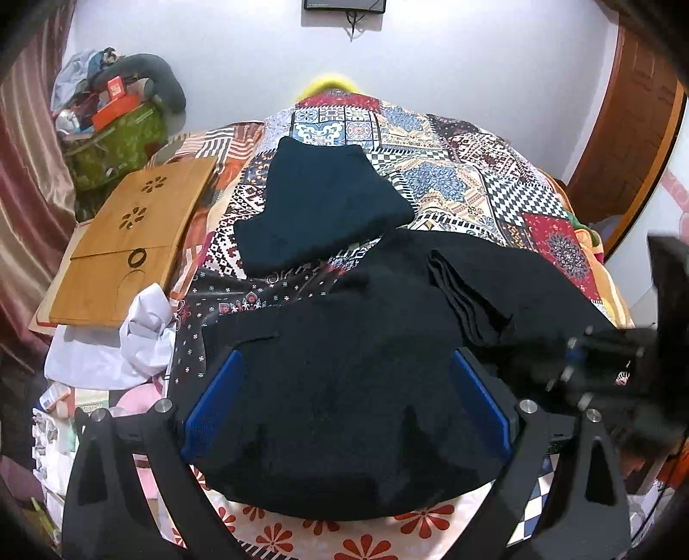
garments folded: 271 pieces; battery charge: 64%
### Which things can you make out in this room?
Dark cloths, patterned bedding, a wooden board, a curtain, a door, gripper jaws

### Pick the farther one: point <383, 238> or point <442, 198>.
Point <442, 198>.

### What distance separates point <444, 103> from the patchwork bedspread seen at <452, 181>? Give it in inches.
50.9 inches.

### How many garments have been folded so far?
So far, 271 pieces have been folded.

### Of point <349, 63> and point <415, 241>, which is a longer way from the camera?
Point <349, 63>.

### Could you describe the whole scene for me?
Dark cloths lie across a bed covered in patchwork-patterned fabric, with black gripper jaws with blue pads reaching in from the bottom. A light brown wooden board with flower-shaped cutouts and some white cloth are on the left, near a shiny curtain and a pile of belongings. A pale wall is at the back, and a brown door is on the right.

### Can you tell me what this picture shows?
Dark pieces of fabric are spread out on a bed with patterned covers, with black and blue gripper jaws in the foreground.

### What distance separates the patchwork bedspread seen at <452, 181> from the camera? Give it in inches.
16.1 inches.

